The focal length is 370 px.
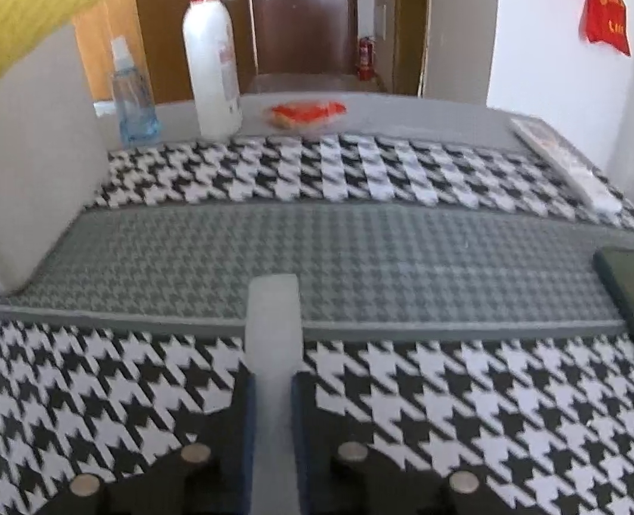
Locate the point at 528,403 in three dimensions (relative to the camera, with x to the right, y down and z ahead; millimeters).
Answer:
(105, 67, 146)

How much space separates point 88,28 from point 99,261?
1.42 meters

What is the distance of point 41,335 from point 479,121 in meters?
0.51

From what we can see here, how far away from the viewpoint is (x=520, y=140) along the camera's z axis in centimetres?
39.0

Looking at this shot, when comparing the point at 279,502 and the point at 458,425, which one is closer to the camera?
the point at 279,502

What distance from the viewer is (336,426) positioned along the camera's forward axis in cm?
8.4

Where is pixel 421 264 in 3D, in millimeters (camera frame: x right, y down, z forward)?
(64, 3, 216)

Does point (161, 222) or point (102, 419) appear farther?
point (161, 222)

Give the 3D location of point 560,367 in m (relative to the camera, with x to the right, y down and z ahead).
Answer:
(0.135, 0.055, 0.160)

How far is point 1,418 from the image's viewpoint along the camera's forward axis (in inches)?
4.86

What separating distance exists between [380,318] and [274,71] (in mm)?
3865

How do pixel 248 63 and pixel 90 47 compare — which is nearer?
pixel 90 47

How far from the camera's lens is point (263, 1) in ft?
9.69

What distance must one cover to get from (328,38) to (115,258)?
3.76 m

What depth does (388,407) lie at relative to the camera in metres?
0.15

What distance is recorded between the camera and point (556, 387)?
0.15 metres

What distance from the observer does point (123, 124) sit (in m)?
0.36

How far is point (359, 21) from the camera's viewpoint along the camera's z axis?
3.11 meters

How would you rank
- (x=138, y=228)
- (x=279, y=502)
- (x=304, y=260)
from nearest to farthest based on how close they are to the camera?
(x=279, y=502) < (x=304, y=260) < (x=138, y=228)

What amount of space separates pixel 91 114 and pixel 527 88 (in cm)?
139.6

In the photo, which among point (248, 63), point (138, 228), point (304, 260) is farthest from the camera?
point (248, 63)

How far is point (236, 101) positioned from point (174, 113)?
143mm

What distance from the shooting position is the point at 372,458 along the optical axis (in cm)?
6.9
